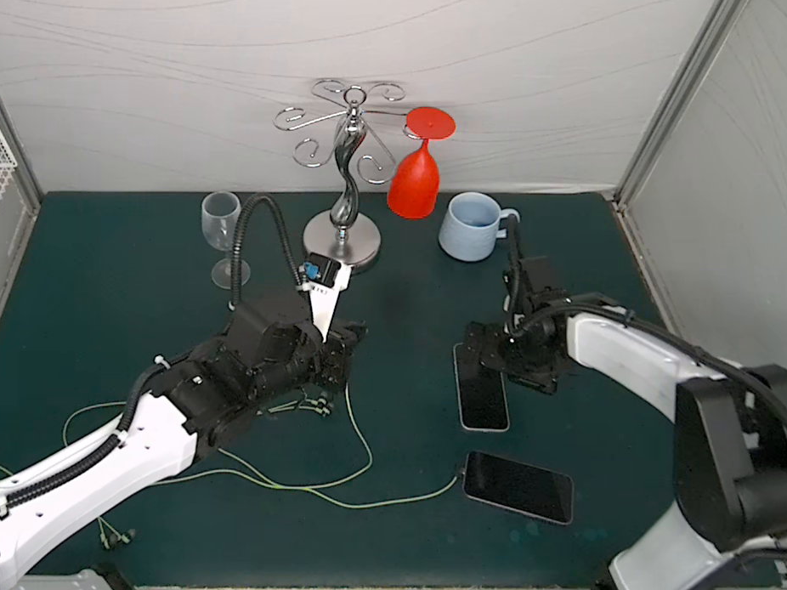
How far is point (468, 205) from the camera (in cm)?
113.3
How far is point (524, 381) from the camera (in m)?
0.86
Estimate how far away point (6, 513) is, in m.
0.44
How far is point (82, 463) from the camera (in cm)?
47.9
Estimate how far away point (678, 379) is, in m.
0.52
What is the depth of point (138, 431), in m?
0.52
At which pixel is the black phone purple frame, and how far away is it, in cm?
(496, 481), 106.2 cm
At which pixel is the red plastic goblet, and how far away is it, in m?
(416, 178), 0.991 m
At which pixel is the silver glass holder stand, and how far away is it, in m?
(345, 129), 0.947 m
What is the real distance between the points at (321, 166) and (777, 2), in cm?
69.5
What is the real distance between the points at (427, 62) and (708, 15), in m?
0.44
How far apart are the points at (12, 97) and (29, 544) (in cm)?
86.4
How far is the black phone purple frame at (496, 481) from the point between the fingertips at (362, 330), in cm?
48.6
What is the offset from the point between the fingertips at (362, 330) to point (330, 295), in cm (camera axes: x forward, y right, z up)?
-9.0, -4.3, 4.9
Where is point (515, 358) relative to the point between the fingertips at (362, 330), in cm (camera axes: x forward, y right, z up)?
4.8, 20.6, -4.3
